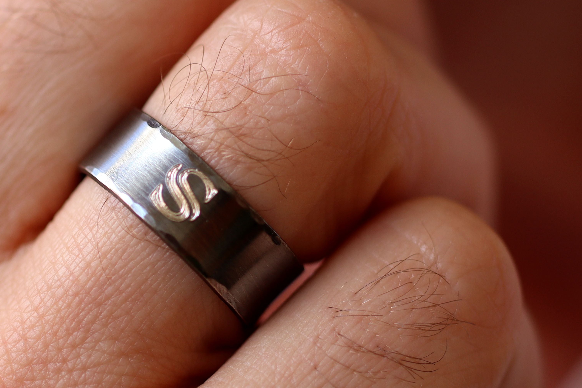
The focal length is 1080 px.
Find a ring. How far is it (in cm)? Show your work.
Location: (194, 214)
Opposite edges: (109, 133), (277, 294)
Span in the image = √((277 - 109)² + (294 - 133)²) = 233 px
Real span ≈ 2.0 cm
Distance = focal length · real span / span in the image = 1080 · 2.0 / 233 = 9.3 cm
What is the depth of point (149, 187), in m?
0.092
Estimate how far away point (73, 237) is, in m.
0.095
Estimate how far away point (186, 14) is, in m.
0.103
